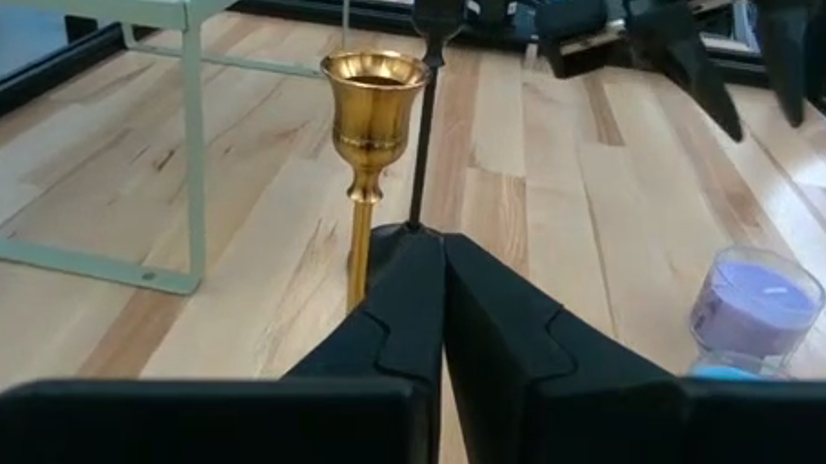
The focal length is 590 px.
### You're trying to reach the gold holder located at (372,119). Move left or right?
Going by the photo, left.

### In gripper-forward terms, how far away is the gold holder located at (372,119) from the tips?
7.2 cm in the pointing direction.

